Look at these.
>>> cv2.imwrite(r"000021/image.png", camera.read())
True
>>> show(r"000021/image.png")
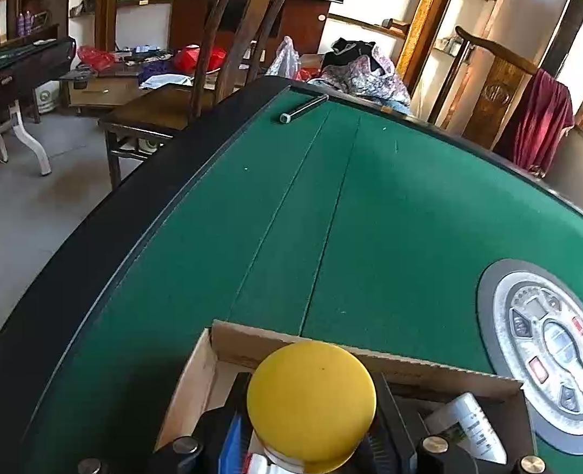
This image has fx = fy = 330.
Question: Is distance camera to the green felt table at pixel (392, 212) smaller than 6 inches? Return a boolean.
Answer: False

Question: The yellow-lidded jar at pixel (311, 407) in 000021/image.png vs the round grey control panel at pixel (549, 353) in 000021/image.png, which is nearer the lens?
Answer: yellow-lidded jar

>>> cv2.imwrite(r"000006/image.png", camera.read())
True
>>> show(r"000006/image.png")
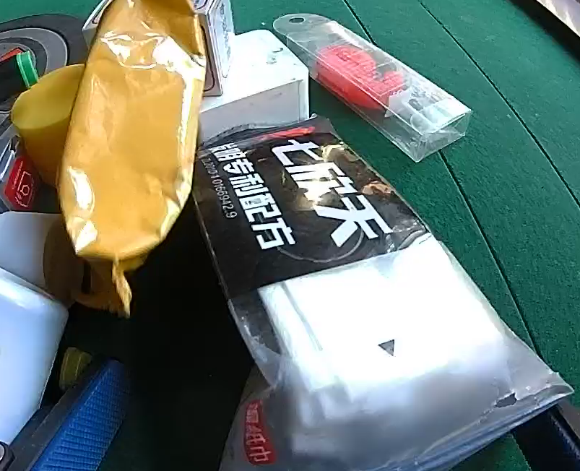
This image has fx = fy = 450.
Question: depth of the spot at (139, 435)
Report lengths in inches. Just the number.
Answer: 4.7

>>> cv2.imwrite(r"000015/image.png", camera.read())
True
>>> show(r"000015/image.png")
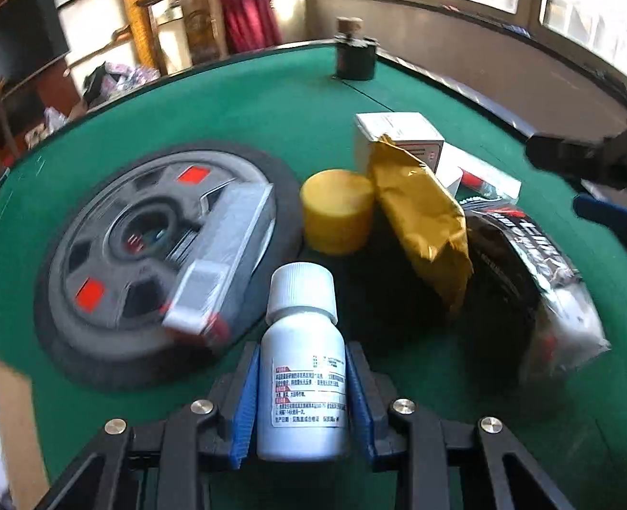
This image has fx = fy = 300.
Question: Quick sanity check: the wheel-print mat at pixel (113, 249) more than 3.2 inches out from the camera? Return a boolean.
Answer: True

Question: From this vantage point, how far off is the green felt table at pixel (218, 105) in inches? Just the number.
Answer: 12.7

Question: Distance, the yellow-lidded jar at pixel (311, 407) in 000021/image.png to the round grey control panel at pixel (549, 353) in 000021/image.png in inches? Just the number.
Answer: 11.4

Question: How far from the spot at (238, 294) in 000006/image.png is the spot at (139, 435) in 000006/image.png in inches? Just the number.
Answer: 2.5

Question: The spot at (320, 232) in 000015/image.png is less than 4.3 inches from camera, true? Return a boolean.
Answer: False

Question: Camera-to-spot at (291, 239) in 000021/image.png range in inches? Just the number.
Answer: 10.9

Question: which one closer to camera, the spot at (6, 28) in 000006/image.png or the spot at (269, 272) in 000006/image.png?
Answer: spot at (269, 272) in 000006/image.png

